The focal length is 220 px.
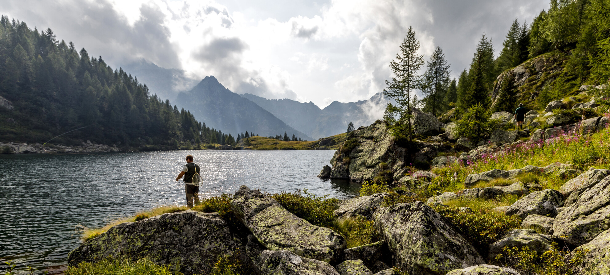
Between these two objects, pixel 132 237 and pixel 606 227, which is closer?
pixel 606 227

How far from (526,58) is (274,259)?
8964cm

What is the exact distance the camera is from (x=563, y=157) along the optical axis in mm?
12547

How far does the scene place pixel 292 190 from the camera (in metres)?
31.7

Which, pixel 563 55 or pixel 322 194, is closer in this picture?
pixel 322 194

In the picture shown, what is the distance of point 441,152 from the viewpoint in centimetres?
2942

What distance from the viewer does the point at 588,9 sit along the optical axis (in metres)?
43.8

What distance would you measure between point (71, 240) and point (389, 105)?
3565cm

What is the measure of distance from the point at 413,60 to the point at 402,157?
1488cm

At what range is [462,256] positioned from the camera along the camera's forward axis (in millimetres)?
5410

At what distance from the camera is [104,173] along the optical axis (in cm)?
4750

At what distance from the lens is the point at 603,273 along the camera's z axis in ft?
12.4

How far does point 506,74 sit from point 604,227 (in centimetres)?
7011

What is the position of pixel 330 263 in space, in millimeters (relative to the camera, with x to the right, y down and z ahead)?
(751, 3661, 6469)

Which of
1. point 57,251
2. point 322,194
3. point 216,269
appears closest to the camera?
point 216,269

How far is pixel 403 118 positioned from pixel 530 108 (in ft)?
92.8

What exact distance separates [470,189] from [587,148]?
19.2 ft

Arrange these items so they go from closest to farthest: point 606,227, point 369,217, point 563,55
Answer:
point 606,227 → point 369,217 → point 563,55

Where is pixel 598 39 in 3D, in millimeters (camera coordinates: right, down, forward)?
(53893, -17993, 40688)

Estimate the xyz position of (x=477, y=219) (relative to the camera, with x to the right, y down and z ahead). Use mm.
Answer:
(5167, 2439, 6617)

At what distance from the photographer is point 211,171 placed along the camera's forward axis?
56.8m

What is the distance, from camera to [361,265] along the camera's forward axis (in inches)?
241

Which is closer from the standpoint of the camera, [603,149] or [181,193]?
[603,149]
